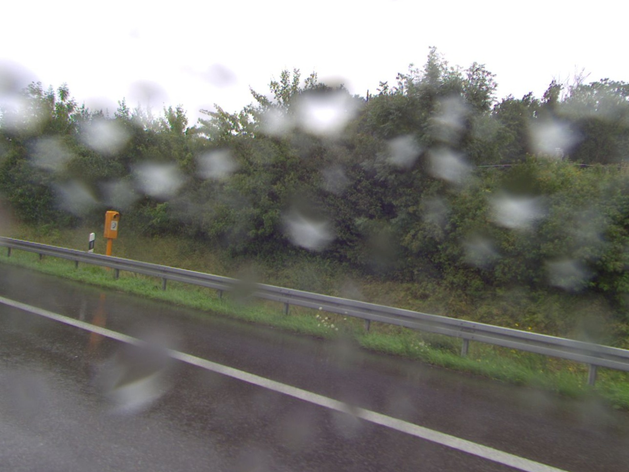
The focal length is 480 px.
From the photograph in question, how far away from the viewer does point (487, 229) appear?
1162 centimetres

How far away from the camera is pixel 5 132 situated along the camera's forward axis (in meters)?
25.3

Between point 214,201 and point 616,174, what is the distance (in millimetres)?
11907

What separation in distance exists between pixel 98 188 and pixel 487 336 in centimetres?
1923

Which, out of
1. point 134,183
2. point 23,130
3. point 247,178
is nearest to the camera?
point 247,178

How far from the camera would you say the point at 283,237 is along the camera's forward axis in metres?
15.3

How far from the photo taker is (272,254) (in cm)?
1602

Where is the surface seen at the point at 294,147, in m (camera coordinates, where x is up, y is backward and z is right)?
(2.82, -16.25, -0.66)

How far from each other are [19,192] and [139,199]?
759 centimetres

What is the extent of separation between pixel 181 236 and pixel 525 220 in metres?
12.8

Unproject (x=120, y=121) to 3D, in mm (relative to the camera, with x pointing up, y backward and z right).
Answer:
(4447, -20070, -7842)

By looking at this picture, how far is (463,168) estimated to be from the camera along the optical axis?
42.0 feet

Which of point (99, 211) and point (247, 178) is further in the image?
point (99, 211)

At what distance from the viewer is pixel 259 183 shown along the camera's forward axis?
49.2ft

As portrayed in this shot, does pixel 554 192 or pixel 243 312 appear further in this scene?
pixel 554 192

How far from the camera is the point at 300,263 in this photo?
50.0 feet

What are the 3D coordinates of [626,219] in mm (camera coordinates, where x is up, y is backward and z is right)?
(348, -10419, 6886)

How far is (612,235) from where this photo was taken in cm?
1009

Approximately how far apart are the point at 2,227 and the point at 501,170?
24.6 m

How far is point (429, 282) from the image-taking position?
12.8 m

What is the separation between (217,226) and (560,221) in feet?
33.6

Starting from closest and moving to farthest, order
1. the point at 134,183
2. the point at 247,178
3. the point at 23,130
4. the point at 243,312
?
the point at 243,312, the point at 247,178, the point at 134,183, the point at 23,130

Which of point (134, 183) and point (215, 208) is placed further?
point (134, 183)
